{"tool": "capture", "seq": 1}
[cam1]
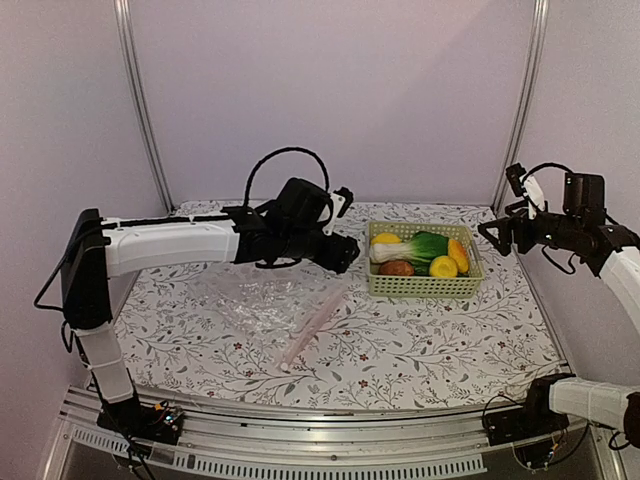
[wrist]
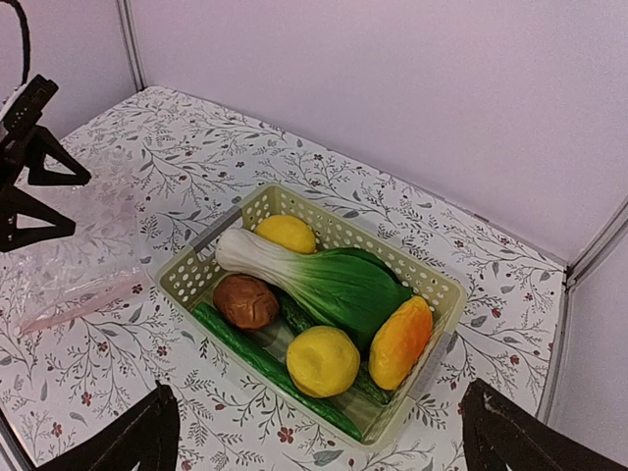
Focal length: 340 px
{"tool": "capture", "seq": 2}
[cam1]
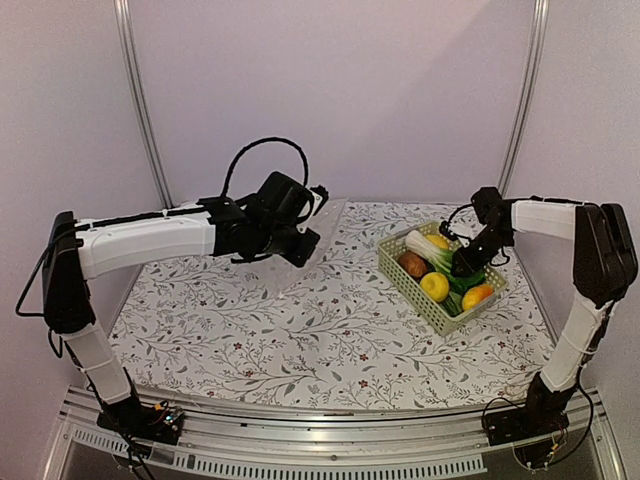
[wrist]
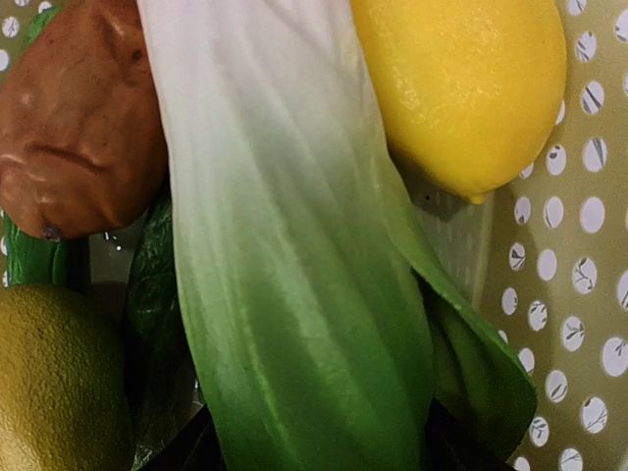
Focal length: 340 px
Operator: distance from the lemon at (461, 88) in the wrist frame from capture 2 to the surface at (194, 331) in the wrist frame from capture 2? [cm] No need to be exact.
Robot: Close to 7 centimetres.
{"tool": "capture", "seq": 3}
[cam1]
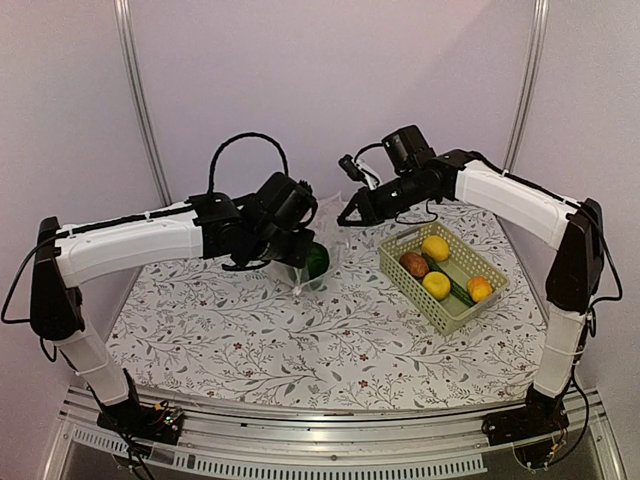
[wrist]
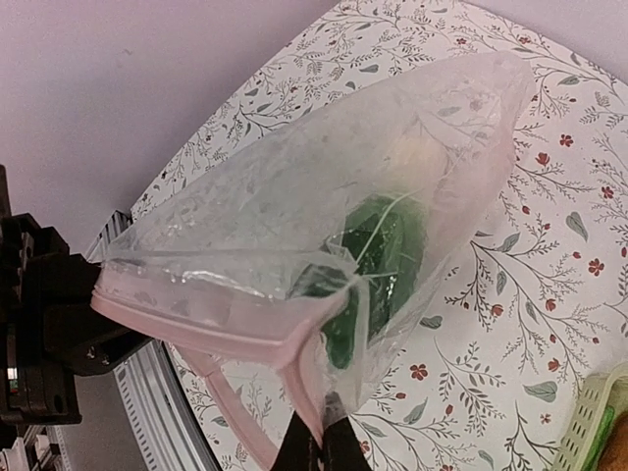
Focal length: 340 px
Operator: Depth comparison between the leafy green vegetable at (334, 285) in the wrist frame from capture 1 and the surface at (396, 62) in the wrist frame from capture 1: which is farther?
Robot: It's the surface at (396, 62) in the wrist frame from capture 1.
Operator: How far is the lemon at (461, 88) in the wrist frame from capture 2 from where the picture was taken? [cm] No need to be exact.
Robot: It's 6 centimetres away.
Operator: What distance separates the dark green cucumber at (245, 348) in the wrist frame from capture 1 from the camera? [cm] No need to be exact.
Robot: 34 centimetres.
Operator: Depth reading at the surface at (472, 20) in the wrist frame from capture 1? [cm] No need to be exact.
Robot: Looks like 36 centimetres.
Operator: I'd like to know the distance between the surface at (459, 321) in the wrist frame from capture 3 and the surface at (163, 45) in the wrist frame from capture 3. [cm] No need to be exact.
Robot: Estimated: 63 centimetres.
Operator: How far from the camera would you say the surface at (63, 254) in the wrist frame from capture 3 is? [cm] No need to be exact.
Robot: That's 12 centimetres.
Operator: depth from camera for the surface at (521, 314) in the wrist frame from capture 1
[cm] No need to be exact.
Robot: About 41 centimetres.
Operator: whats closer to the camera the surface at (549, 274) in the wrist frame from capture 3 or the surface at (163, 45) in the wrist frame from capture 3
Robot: The nearer one is the surface at (549, 274) in the wrist frame from capture 3.
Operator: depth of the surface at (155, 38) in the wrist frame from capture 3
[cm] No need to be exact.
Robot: The surface at (155, 38) in the wrist frame from capture 3 sits about 48 centimetres away.
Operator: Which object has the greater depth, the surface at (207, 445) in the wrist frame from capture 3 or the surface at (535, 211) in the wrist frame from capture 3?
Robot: The surface at (207, 445) in the wrist frame from capture 3, it's more distant.
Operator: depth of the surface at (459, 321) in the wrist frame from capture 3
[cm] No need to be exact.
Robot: The surface at (459, 321) in the wrist frame from capture 3 sits about 29 centimetres away.
